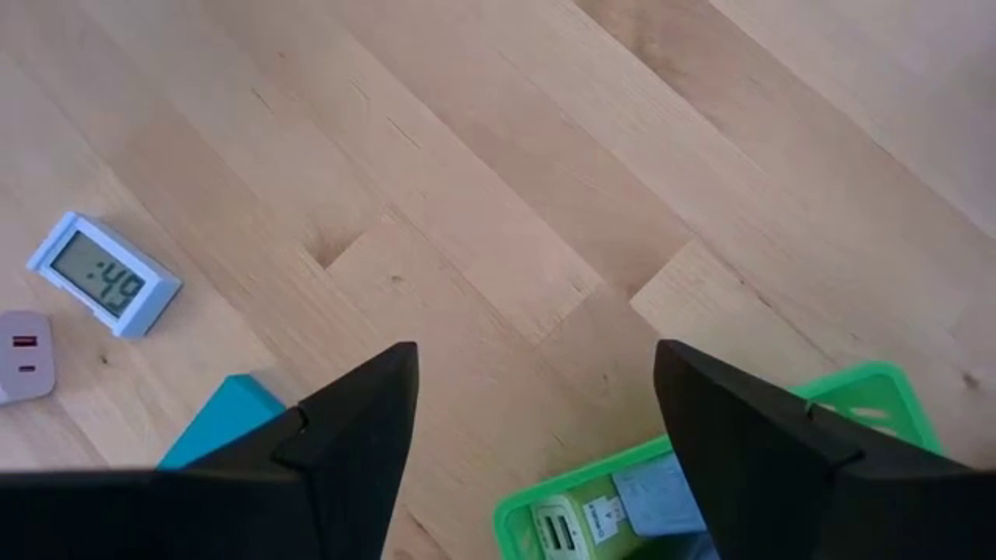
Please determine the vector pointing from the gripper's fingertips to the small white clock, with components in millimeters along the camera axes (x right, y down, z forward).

(-213, -28, 137)

